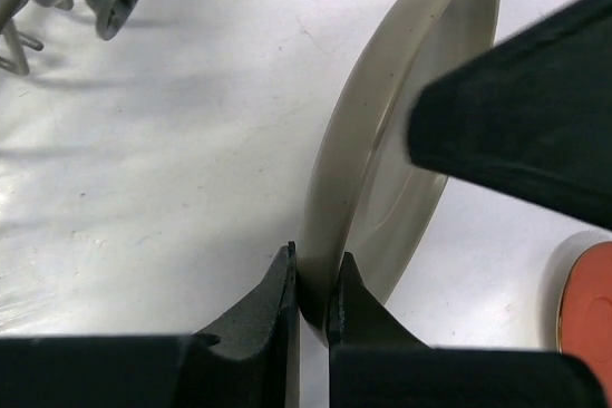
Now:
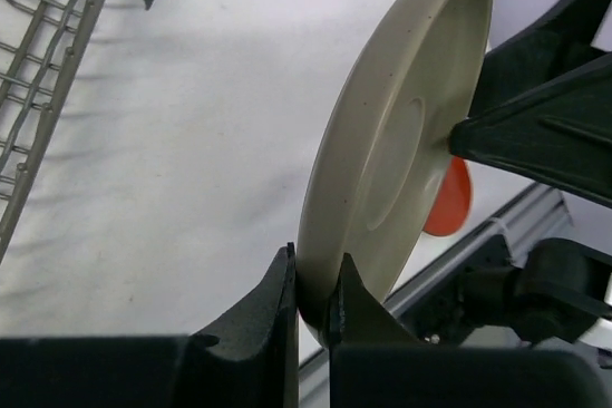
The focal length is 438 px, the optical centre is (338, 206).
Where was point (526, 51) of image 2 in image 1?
moved
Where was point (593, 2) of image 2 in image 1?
moved
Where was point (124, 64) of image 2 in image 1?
[106, 128]
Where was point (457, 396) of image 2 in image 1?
on the gripper
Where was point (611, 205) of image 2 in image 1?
moved
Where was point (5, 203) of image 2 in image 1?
out of view
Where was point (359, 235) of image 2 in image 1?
moved
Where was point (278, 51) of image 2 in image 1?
hidden
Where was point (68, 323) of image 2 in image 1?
out of view
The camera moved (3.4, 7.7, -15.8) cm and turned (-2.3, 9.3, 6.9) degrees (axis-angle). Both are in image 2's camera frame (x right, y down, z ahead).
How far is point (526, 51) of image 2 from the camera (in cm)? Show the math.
Match in image 1: it moved, so can't triangulate
Depth by eye: about 22.6 cm
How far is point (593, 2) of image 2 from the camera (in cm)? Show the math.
Match in image 1: it moved, so can't triangulate
Depth by eye: about 21.7 cm
